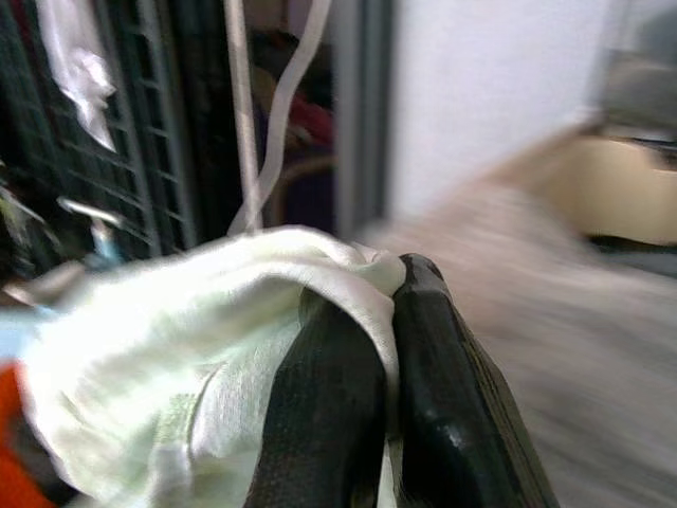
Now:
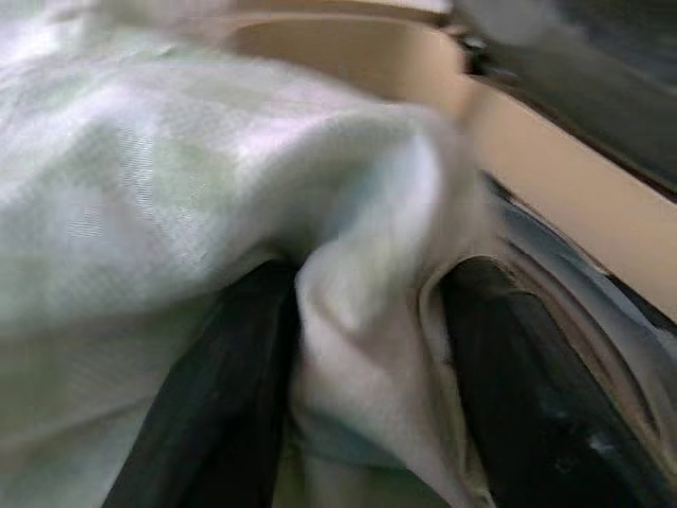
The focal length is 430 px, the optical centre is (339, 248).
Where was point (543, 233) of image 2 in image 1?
out of view
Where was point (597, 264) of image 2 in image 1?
out of view
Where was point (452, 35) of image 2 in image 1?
out of view
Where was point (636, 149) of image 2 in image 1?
out of view
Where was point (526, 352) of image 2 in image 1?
on the gripper
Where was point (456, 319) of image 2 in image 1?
on the gripper
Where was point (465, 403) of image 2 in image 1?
on the gripper
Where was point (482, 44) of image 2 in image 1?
out of view
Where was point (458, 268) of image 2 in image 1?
on the gripper
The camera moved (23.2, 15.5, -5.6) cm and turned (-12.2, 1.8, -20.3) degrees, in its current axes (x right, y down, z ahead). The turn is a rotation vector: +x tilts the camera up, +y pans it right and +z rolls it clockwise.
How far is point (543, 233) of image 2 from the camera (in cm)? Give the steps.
In image 1: out of view, so can't triangulate
Depth ≈ 37.1 cm
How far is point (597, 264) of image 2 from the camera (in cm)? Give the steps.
In image 1: out of view, so can't triangulate
Depth ≈ 34.2 cm
